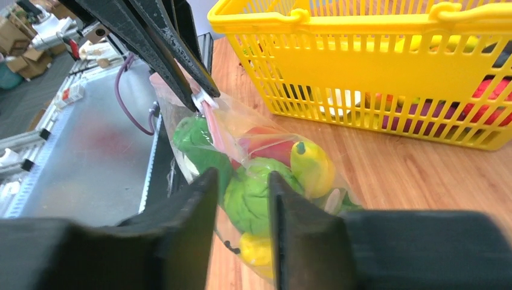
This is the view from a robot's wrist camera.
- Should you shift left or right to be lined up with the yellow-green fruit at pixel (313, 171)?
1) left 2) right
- 2
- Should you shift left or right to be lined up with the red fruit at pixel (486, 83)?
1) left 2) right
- 2
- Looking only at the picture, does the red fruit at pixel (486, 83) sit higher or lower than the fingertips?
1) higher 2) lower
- 1
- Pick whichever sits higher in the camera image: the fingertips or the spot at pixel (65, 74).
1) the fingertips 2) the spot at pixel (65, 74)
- 2
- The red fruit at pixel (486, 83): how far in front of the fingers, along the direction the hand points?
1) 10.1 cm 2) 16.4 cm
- 2
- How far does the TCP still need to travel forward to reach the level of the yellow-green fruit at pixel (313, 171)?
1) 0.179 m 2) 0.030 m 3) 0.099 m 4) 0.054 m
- 2
